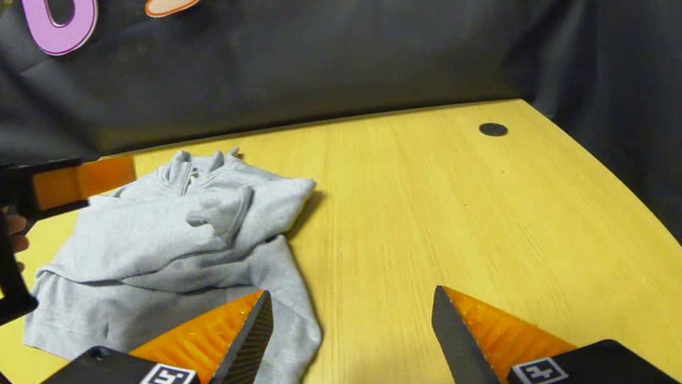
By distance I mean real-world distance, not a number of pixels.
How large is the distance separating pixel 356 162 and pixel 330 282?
27.2cm

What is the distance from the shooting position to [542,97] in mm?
664

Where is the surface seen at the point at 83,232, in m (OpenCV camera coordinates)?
(-0.444, 0.091, 0.415)

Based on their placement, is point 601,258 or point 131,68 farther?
point 131,68

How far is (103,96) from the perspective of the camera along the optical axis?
1.954 feet

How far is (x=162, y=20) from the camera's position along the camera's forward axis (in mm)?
505

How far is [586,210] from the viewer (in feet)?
1.136

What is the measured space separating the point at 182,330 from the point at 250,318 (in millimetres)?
30

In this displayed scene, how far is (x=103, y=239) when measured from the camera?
0.398 m

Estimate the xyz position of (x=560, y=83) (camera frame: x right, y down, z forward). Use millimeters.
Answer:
(551, -298, 623)

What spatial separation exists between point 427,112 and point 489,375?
2.226 ft

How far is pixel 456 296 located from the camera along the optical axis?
133 mm

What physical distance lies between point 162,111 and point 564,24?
101.0 cm

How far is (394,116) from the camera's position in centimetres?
68.4

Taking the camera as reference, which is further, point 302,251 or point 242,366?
point 302,251

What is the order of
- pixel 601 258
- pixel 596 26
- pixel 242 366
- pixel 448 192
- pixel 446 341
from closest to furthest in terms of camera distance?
pixel 242 366, pixel 446 341, pixel 601 258, pixel 448 192, pixel 596 26

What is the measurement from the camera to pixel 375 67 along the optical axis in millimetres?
618

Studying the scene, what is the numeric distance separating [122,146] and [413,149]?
0.754m

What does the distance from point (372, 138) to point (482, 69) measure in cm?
31.9

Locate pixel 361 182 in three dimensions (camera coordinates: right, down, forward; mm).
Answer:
(32, -17, 503)

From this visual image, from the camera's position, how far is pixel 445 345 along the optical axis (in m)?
0.124

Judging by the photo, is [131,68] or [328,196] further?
[131,68]

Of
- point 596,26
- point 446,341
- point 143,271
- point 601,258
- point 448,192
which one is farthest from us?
point 596,26
